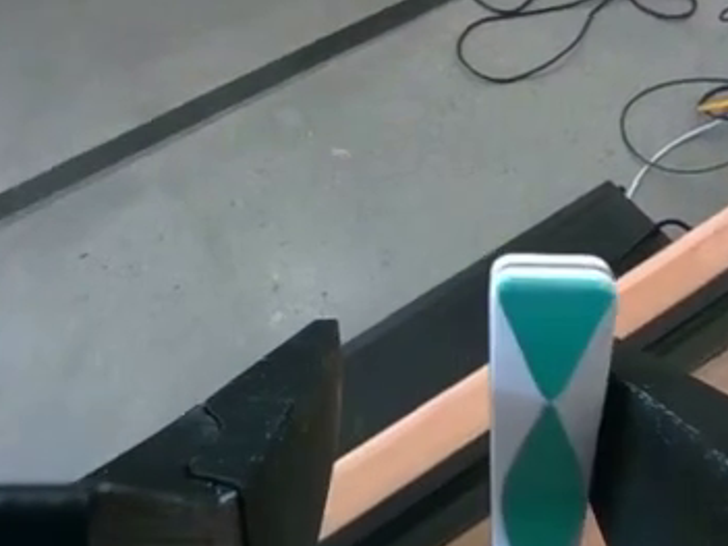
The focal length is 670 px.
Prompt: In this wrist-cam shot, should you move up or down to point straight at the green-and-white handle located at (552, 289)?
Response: up

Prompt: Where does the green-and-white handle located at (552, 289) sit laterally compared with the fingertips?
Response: 0.9 cm right

